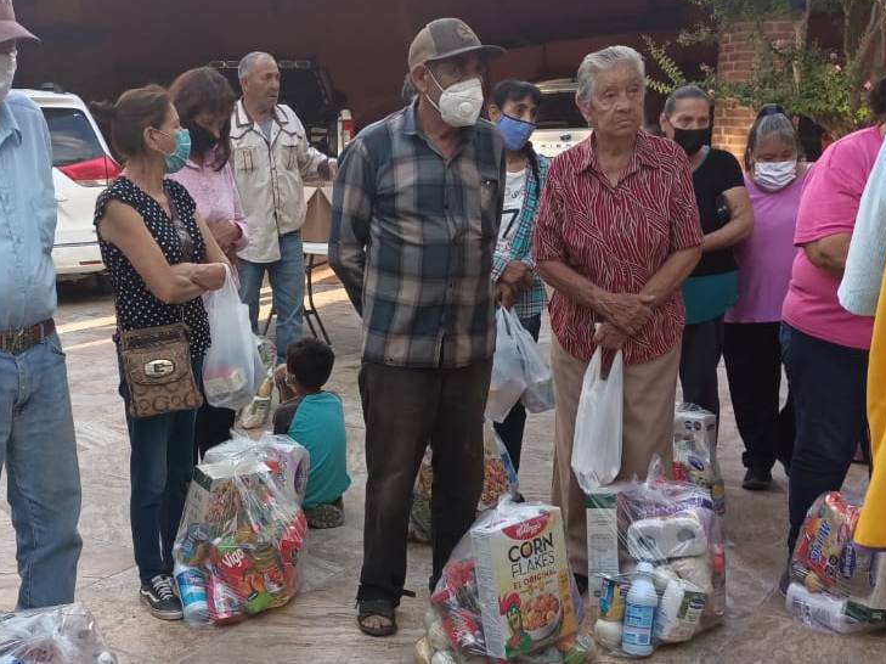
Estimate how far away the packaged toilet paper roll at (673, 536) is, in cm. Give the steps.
Edges: (626, 544), (706, 531)
Actual size ≈ 26.7 cm
Size in pixels = √((706 - 626)² + (544 - 531)²) = 81 px
Focal length ≈ 970 px
Depth = focal length · actual size / size in pixels = 970 · 26.7 / 81 = 319.7 cm
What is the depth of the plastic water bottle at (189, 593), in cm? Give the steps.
Edges: (186, 565), (198, 624)
Actual size ≈ 20.7 cm
Size in pixels = √((198 - 186)² + (624 - 565)²) = 60 px
Depth = focal length · actual size / size in pixels = 970 · 20.7 / 60 = 334.6 cm
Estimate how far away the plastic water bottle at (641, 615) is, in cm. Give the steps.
Edges: (644, 561), (636, 657)
Actual size ≈ 30.5 cm
Size in pixels = √((644 - 636)² + (657 - 561)²) = 96 px
Depth = focal length · actual size / size in pixels = 970 · 30.5 / 96 = 308.2 cm
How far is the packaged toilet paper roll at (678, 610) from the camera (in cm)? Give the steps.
Edges: (675, 578), (675, 644)
Actual size ≈ 20.9 cm
Size in pixels = 644 - 578 = 66 px
Depth = focal length · actual size / size in pixels = 970 · 20.9 / 66 = 307.2 cm
